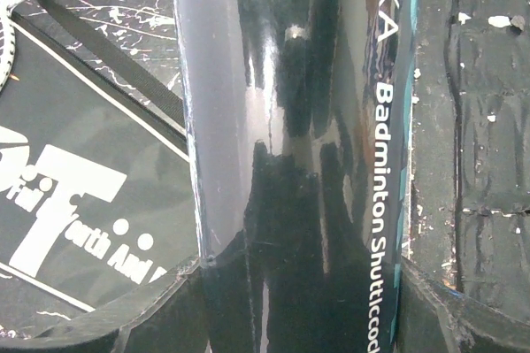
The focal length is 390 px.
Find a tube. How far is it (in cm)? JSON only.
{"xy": [297, 65], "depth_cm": 8.7}
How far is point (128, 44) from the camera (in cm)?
36.3
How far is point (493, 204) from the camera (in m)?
0.28
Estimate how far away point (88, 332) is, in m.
0.07
